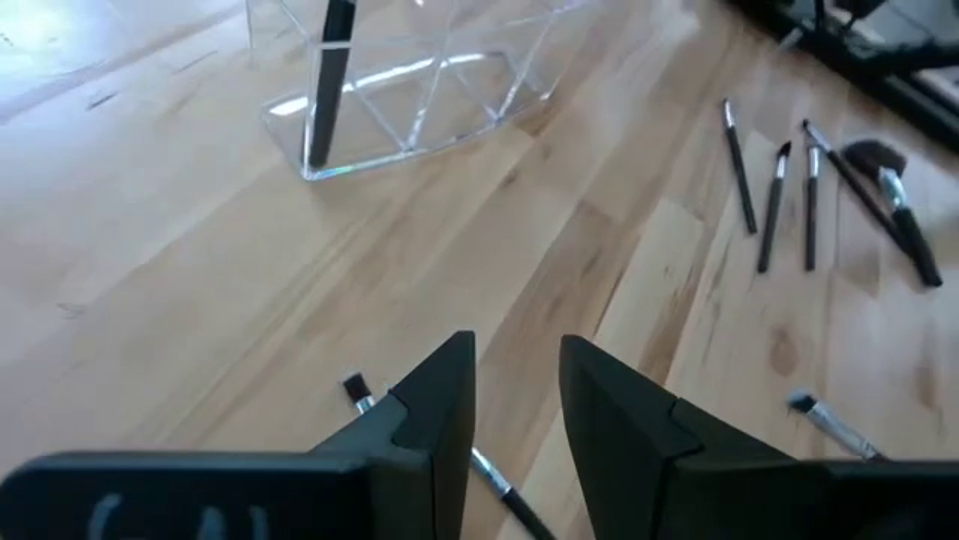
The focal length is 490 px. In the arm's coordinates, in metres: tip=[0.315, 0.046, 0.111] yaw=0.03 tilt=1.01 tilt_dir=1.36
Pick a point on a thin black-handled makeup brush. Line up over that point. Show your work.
Thin black-handled makeup brush: at (354, 384)
Going straight down, the gripper lands at: (416, 468)
Offset right in the picture ≈ -0.029 m
Offset up in the picture ≈ 0.029 m
Picture right, in the arm's axes = (cos(yaw), sin(yaw)) = (cos(0.03), sin(0.03)) = (1.000, 0.030)
Picture up, in the arm's axes = (-sin(yaw), cos(yaw)) = (-0.030, 1.000)
Move = offset right × picture right + offset up × picture up = -0.029 × (1.000, 0.030) + 0.029 × (-0.030, 1.000) = (-0.030, 0.028) m
Target = tip + move = (0.315, 0.046) + (-0.030, 0.028) = (0.285, 0.074) m
Length of the move = √((-0.030)² + 0.028²) = 0.041 m
Lined up to begin with (within 0.02 m)? 0.041 ≥ 0.02, so no
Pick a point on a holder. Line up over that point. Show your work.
Holder: at (397, 75)
Going straight down, the gripper lands at: (416, 468)
Offset right in the picture ≈ -0.034 m
Offset up in the picture ≈ 0.220 m
Picture right, in the arm's axes = (cos(yaw), sin(yaw)) = (cos(0.03), sin(0.03)) = (1.000, 0.030)
Picture up, in the arm's axes = (-sin(yaw), cos(yaw)) = (-0.030, 1.000)
Move = offset right × picture right + offset up × picture up = -0.034 × (1.000, 0.030) + 0.220 × (-0.030, 1.000) = (-0.041, 0.219) m
Target = tip + move = (0.315, 0.046) + (-0.041, 0.219) = (0.274, 0.265) m
Length of the move = √((-0.041)² + 0.219²) = 0.223 m
Lined up to begin with (within 0.02 m)? 0.223 ≥ 0.02, so no
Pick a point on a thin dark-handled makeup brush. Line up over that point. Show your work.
Thin dark-handled makeup brush: at (727, 105)
Going straight down, the gripper lands at: (416, 468)
Offset right in the picture ≈ 0.233 m
Offset up in the picture ≈ 0.302 m
Picture right, in the arm's axes = (cos(yaw), sin(yaw)) = (cos(0.03), sin(0.03)) = (1.000, 0.030)
Picture up, in the arm's axes = (-sin(yaw), cos(yaw)) = (-0.030, 1.000)
Move = offset right × picture right + offset up × picture up = 0.233 × (1.000, 0.030) + 0.302 × (-0.030, 1.000) = (0.224, 0.309) m
Target = tip + move = (0.315, 0.046) + (0.224, 0.309) = (0.539, 0.355) m
Length of the move = √(0.224² + 0.309²) = 0.382 m
Lined up to begin with (within 0.02 m)? 0.382 ≥ 0.02, so no
